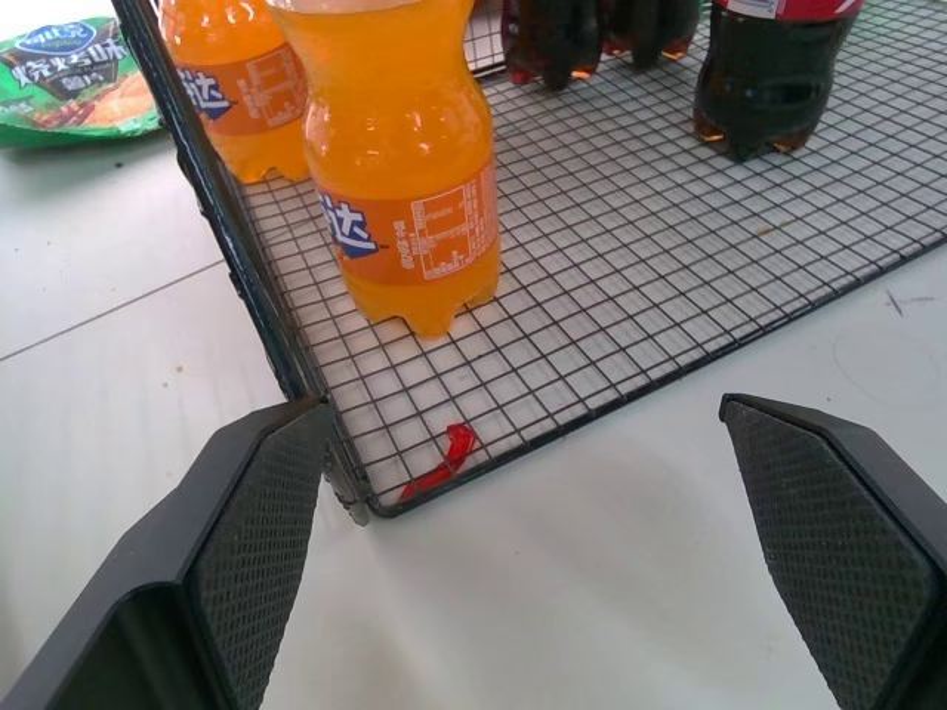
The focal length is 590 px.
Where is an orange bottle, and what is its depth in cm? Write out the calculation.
Pixel: (401, 178)
Endpoints: (312, 177), (493, 149)
Size in pixels = √((493 - 312)² + (177 - 149)²) = 183 px
Physical size ≈ 5.9 cm
Depth = focal length × physical size / size in pixels = 590 × 5.9 / 183 = 19.0 cm
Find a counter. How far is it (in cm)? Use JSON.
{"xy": [622, 593], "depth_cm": 15.9}
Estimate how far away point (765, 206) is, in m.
0.26
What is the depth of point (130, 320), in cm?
25.8
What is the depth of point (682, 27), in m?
0.34
